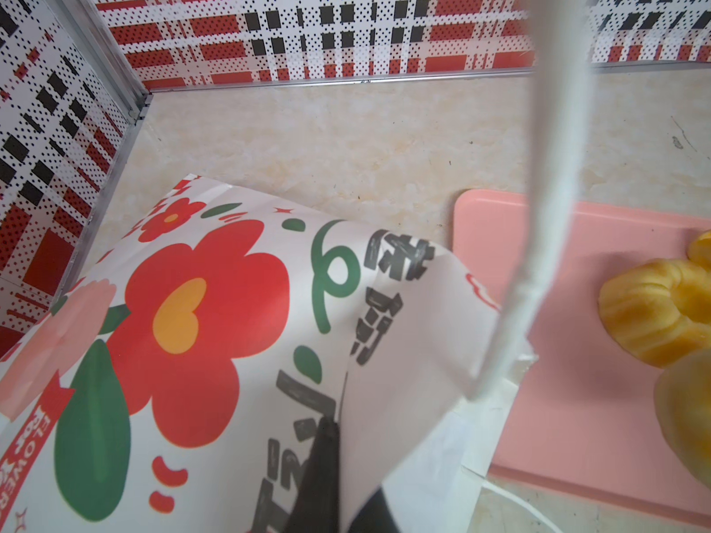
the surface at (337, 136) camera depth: 412 mm
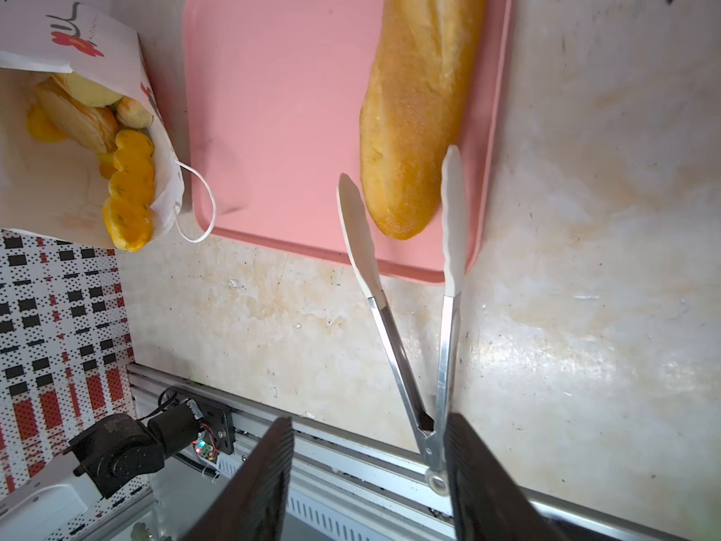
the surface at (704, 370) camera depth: 165 mm
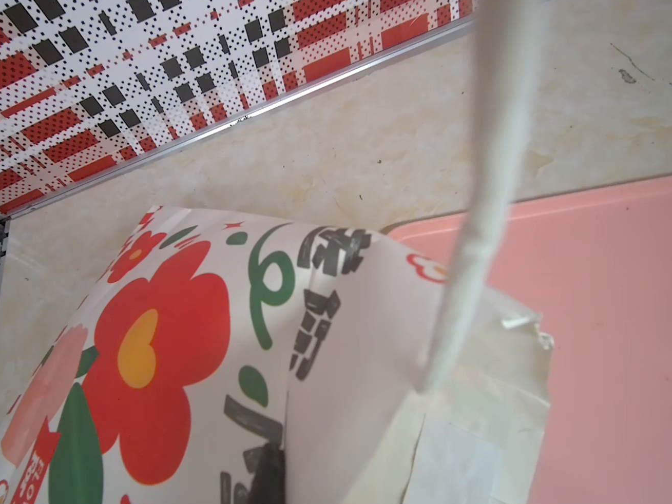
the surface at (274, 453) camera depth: 84 mm
